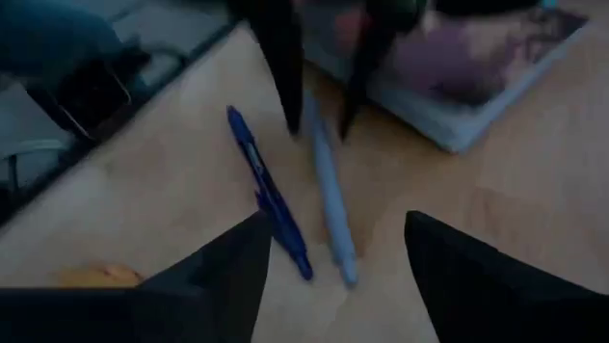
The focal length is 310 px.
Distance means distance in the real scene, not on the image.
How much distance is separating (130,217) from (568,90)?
0.304 m

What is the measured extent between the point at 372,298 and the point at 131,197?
151 mm

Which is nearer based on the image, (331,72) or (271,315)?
(271,315)

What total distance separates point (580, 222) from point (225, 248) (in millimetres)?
178

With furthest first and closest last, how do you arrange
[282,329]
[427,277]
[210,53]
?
[210,53], [282,329], [427,277]

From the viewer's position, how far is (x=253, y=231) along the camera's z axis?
86 millimetres

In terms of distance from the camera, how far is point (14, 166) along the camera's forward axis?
0.219 m

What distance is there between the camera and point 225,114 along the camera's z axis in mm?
235

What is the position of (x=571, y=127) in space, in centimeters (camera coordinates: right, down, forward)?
(17.1, -2.8, 19.7)

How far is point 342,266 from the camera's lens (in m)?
0.153

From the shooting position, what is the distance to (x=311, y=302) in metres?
0.143

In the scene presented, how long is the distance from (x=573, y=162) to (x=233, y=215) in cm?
19.9

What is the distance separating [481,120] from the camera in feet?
0.566

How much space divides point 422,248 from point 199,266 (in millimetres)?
61

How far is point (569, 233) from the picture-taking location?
0.502 feet

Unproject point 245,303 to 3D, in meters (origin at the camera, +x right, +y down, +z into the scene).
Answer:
(-0.015, 0.033, 0.078)

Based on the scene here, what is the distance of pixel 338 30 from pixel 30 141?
0.808 ft

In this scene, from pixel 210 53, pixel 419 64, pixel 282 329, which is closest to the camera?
pixel 282 329

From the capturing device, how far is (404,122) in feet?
0.698

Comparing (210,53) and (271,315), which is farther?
(210,53)

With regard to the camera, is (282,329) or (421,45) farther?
(421,45)

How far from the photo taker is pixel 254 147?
0.673ft

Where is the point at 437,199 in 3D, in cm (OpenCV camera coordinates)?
(7.4, 1.6, 17.2)
